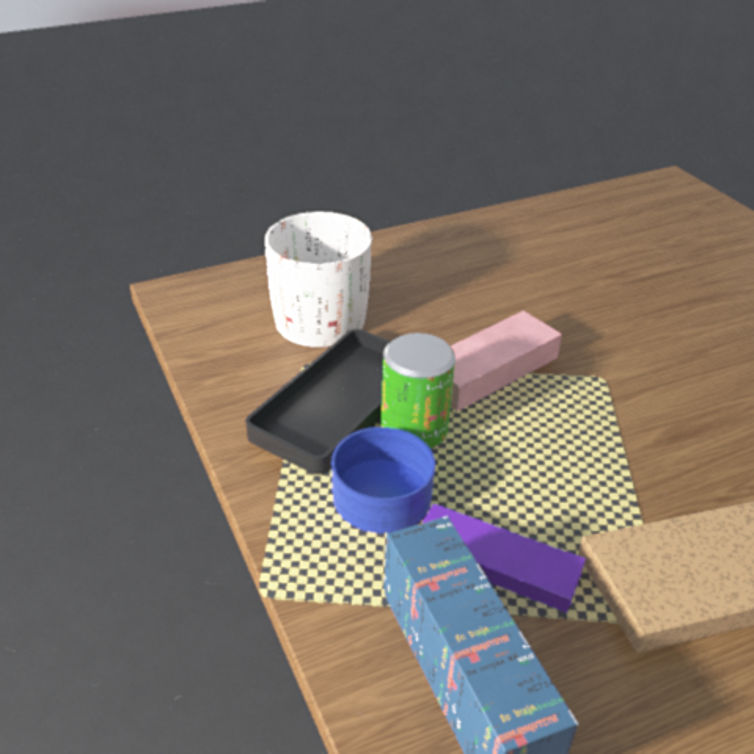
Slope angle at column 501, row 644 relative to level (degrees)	0
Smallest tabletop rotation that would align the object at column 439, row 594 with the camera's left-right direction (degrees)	68
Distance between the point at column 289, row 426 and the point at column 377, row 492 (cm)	13.8
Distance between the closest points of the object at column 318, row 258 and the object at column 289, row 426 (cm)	0.9
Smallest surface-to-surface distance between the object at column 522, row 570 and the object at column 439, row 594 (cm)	1.2
